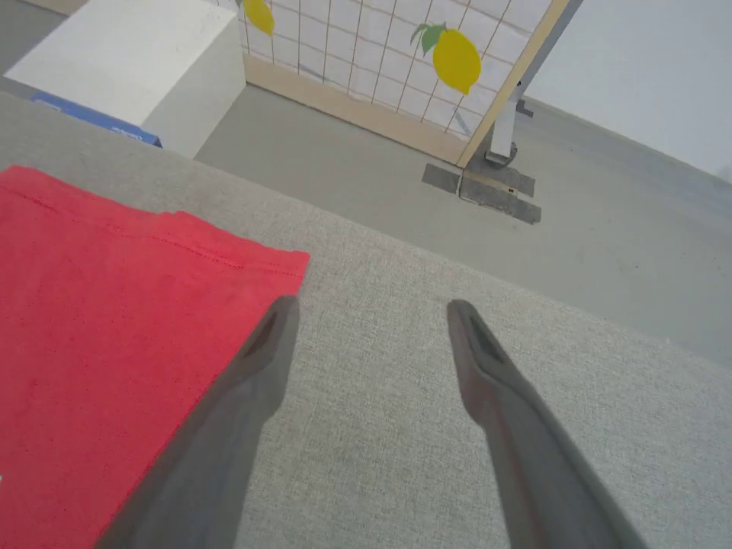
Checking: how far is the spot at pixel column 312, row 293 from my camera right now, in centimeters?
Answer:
22.2 centimeters.
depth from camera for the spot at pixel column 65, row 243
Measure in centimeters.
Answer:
20.3 centimeters.
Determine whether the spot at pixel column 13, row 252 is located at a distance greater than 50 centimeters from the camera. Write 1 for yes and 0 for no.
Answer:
0
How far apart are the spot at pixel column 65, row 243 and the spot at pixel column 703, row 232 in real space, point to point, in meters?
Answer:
1.076 meters.
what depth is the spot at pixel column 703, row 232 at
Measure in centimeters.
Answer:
79.8 centimeters.
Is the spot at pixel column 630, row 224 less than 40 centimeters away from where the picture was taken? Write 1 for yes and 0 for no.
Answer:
0
